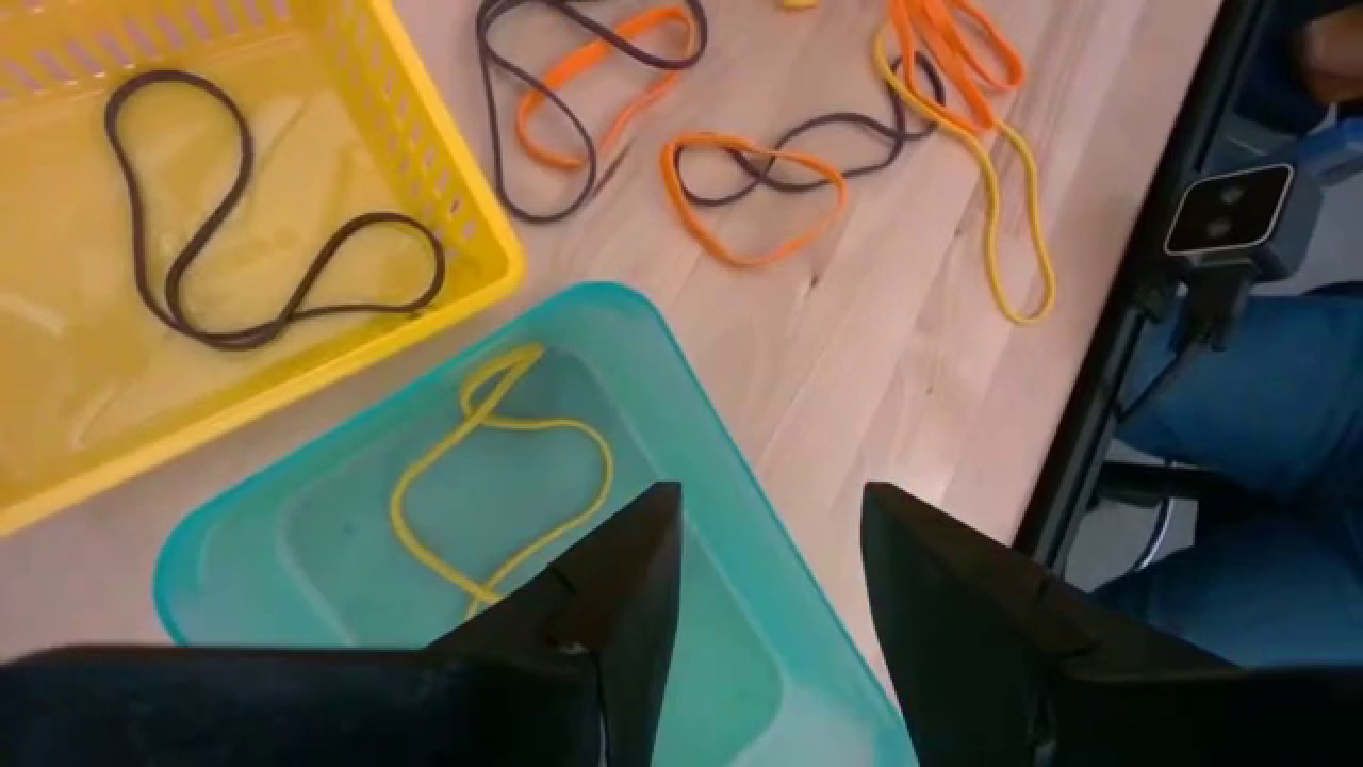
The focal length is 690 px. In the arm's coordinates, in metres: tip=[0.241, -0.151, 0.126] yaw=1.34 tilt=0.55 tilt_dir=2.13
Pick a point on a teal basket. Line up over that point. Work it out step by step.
Teal basket: pixel (286, 572)
Where the gripper would land: (560, 460)
Offset right in the picture ≈ -0.082 m
Offset up in the picture ≈ -0.032 m
Picture right, in the arm's axes = (cos(yaw), sin(yaw)) = (cos(1.34), sin(1.34)) = (0.229, 0.973)
Picture up, in the arm's axes = (-sin(yaw), cos(yaw)) = (-0.973, 0.229)
Move = offset right × picture right + offset up × picture up = -0.082 × (0.229, 0.973) + (-0.032) × (-0.973, 0.229) = (0.012, -0.087) m
New position = tip + move = (0.241, -0.151) + (0.012, -0.087) = (0.253, -0.238) m
Length of the move = √(0.012² + (-0.087)²) = 0.088 m
Lined up before the move (within 0.02 m)? 0.088 ≥ 0.02, so no
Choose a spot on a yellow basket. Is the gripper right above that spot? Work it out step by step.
Yellow basket: pixel (120, 395)
Where the gripper would land: (560, 460)
Offset right in the picture ≈ -0.123 m
Offset up in the picture ≈ 0.020 m
Picture right, in the arm's axes = (cos(yaw), sin(yaw)) = (cos(1.34), sin(1.34)) = (0.229, 0.973)
Picture up, in the arm's axes = (-sin(yaw), cos(yaw)) = (-0.973, 0.229)
Move = offset right × picture right + offset up × picture up = -0.123 × (0.229, 0.973) + 0.020 × (-0.973, 0.229) = (-0.048, -0.115) m
New position = tip + move = (0.241, -0.151) + (-0.048, -0.115) = (0.193, -0.266) m
Length of the move = √((-0.048)² + (-0.115)²) = 0.125 m
Lined up (within 0.02 m)? 0.125 ≥ 0.02, so no
